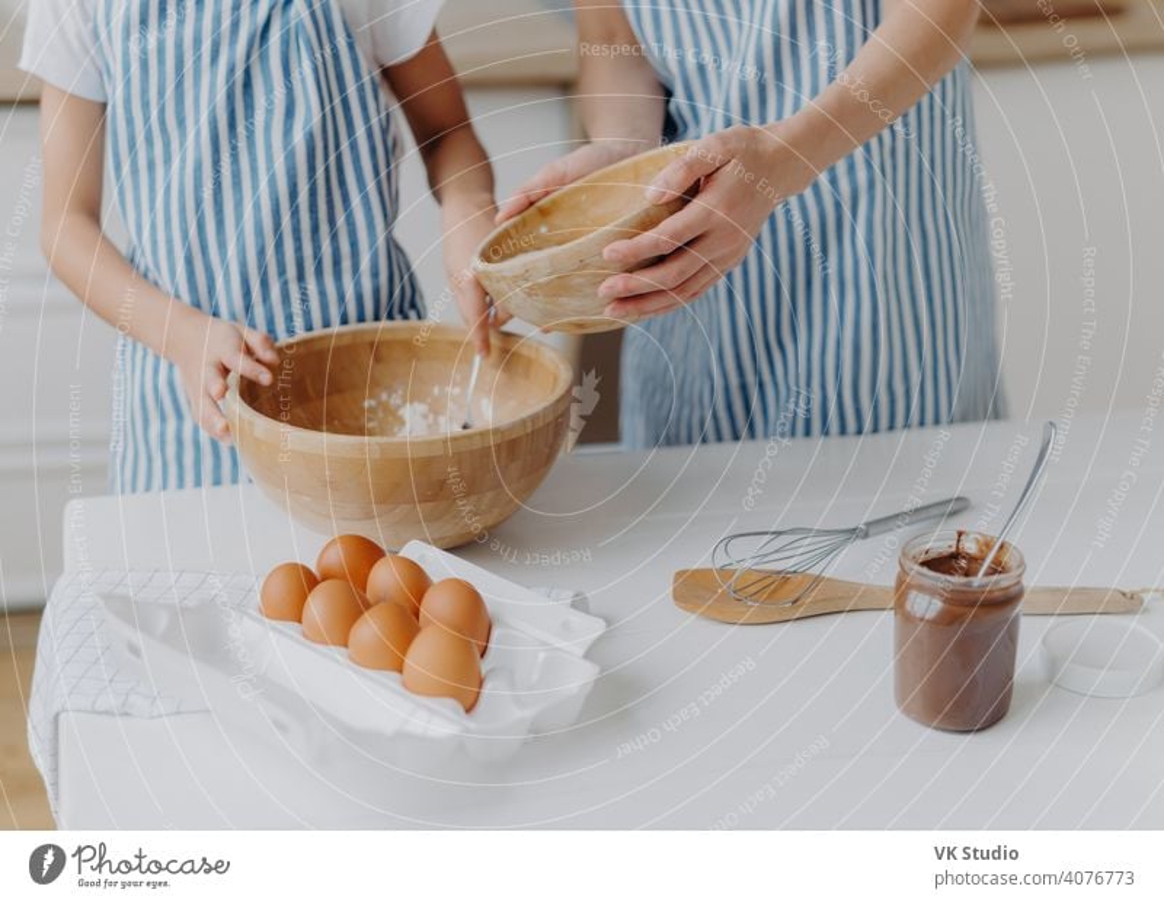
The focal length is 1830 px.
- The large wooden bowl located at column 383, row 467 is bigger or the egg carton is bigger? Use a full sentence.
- Between the large wooden bowl located at column 383, row 467 and the egg carton, the physically larger object is the egg carton.
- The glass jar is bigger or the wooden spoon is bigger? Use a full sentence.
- Between the glass jar and the wooden spoon, the physically larger object is the wooden spoon.
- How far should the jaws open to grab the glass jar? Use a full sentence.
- The span of the glass jar from edge to edge is 73 millimeters.
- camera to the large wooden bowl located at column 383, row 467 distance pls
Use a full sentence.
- The photo places the large wooden bowl located at column 383, row 467 at a depth of 1211 millimeters.
